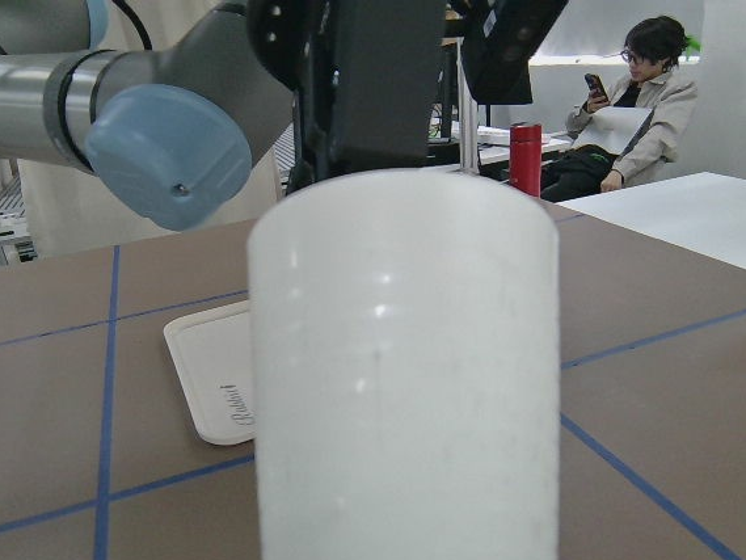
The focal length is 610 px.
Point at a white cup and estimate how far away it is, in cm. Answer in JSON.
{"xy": [405, 285], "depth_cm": 14.2}
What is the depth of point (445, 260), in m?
0.144
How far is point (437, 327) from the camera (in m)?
0.142
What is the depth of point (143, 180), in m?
0.328
